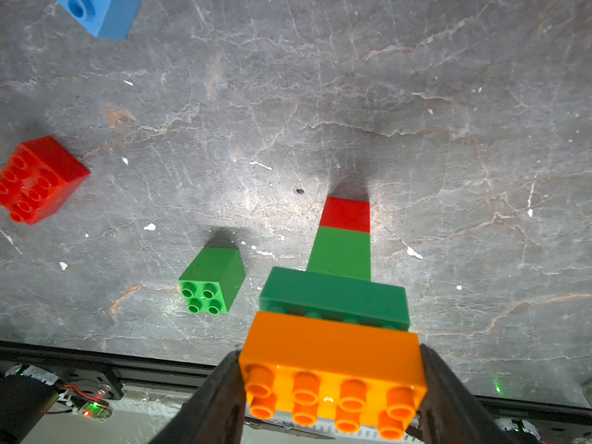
The displacement from the fingertips to the red square plastic brick at (41, 174) in the end-effector frame is 20 cm to the left, 4 cm up and 10 cm forward.
The dark green oblong plastic brick at (303, 293) is located 3 cm from the end effector's fingertips.
The Euclidean distance from the gripper fingertips to the green square studded plastic brick at (211, 279) is 13 cm.
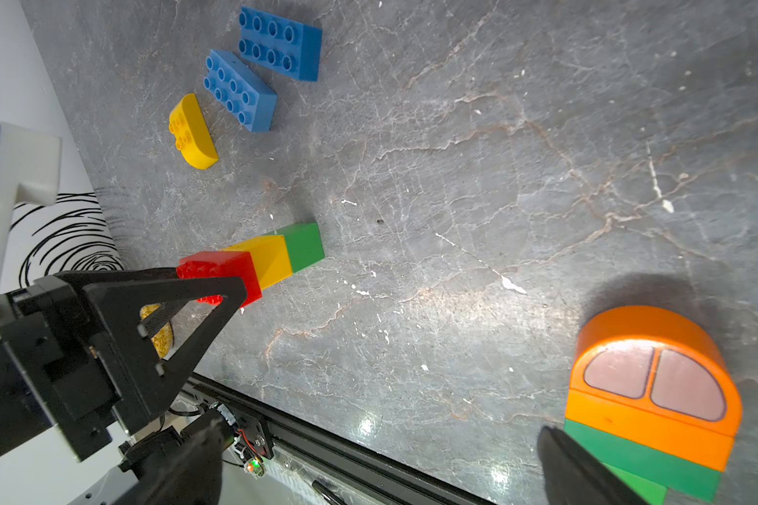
The displacement from the fingertips to the blue brick at (240, 90) in the end-effector frame is 12 cm to the left, 9 cm up and 23 cm forward.
